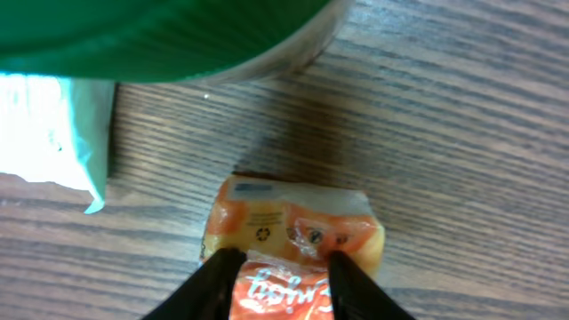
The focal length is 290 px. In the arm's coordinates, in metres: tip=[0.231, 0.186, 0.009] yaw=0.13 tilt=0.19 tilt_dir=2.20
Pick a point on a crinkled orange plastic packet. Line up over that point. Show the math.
Crinkled orange plastic packet: at (287, 221)
Where the gripper would land: (281, 264)
Offset right in the image: about 0.002 m
Offset up in the image: about 0.018 m
Image right, in the arm's axes = (cos(yaw), sin(yaw)) = (cos(0.13), sin(0.13)) = (0.992, 0.130)
Image up, in the arm's axes = (-sin(yaw), cos(yaw)) = (-0.130, 0.992)
Move = offset right * image right + offset up * image up = 0.002 * (0.992, 0.130) + 0.018 * (-0.130, 0.992) = (0.000, 0.018) m
New position = tip + move = (0.231, 0.186) + (0.000, 0.018) = (0.231, 0.204) m
Distance to move = sqrt(0.000^2 + 0.018^2) = 0.018 m
Lined up to begin with (within 0.02 m)? 0.018 < 0.02, so yes
